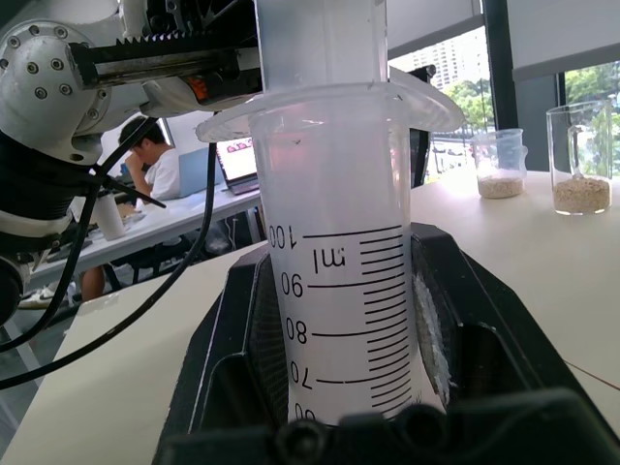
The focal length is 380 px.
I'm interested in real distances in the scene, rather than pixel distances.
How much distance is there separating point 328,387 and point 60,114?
0.19m

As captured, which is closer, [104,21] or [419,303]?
[419,303]

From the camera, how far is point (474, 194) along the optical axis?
63.0 cm

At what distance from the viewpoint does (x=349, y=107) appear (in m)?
0.07

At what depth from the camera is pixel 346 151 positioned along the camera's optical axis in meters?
0.07

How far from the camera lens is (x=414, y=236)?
0.262 ft

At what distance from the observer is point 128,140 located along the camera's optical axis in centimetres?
23.4

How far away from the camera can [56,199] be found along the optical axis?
22.1 cm

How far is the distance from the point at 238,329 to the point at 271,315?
1.3 centimetres

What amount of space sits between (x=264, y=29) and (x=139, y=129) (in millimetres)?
189

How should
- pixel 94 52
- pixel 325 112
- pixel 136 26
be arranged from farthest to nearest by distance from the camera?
pixel 136 26, pixel 94 52, pixel 325 112

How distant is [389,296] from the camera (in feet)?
0.25

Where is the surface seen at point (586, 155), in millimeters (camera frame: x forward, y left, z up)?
(424, -315, 86)

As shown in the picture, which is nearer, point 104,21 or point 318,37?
point 318,37

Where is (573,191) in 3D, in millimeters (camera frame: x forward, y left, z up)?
(445, -315, 48)

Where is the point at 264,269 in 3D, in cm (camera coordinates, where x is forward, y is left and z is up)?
(8.2, 0.9, -0.8)

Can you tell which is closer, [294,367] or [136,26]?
[294,367]

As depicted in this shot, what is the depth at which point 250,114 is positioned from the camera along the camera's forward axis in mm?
78

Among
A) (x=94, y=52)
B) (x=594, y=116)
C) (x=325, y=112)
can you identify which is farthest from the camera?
(x=594, y=116)

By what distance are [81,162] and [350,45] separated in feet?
0.65

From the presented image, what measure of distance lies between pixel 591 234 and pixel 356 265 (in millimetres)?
442

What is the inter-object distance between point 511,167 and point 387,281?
57.1 centimetres

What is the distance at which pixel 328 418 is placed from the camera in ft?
0.27
